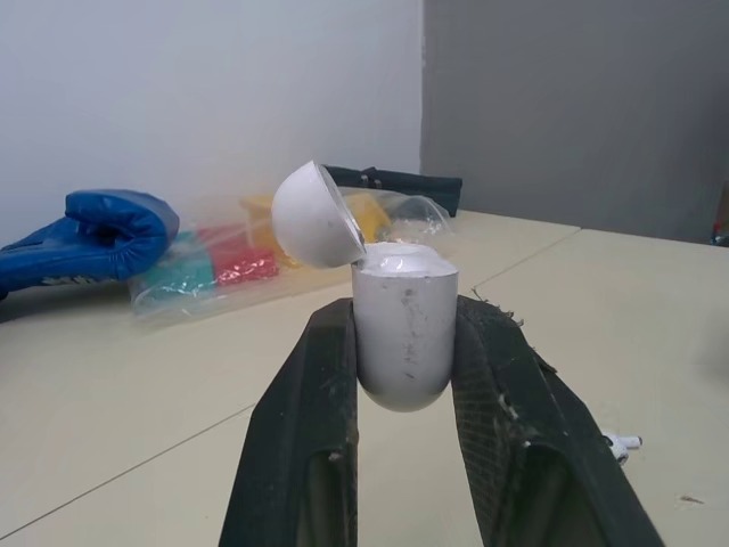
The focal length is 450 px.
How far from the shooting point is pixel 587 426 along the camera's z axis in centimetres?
6.2

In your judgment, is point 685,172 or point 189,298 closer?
point 189,298

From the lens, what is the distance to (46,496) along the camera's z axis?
0.219m

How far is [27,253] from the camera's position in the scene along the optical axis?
40.3cm

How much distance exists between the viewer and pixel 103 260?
1.358 feet

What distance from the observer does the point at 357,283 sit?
8.4 cm

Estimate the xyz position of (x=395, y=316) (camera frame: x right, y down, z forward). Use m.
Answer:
(0.005, 0.007, 0.078)

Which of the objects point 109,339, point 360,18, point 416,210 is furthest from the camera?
point 360,18

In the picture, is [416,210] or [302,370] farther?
[416,210]

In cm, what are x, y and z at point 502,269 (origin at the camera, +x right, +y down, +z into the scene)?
(16.1, -0.5, 52.7)

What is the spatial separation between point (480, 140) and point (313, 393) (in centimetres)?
87.2

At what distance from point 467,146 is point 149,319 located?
68.2 centimetres

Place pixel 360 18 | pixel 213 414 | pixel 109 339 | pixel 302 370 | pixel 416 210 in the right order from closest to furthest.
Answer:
pixel 302 370, pixel 213 414, pixel 109 339, pixel 416 210, pixel 360 18

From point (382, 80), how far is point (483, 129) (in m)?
0.212

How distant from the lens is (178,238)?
53.4cm

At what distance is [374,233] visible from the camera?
0.565 metres

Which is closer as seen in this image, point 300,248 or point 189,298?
point 300,248

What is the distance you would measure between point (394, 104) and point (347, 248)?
84.7 centimetres

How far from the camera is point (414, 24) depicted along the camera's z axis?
850 mm

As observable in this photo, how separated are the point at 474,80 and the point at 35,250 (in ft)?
2.448

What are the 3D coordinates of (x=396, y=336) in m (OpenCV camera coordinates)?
(0.005, 0.011, 0.079)

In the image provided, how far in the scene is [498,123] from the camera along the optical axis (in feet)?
2.734
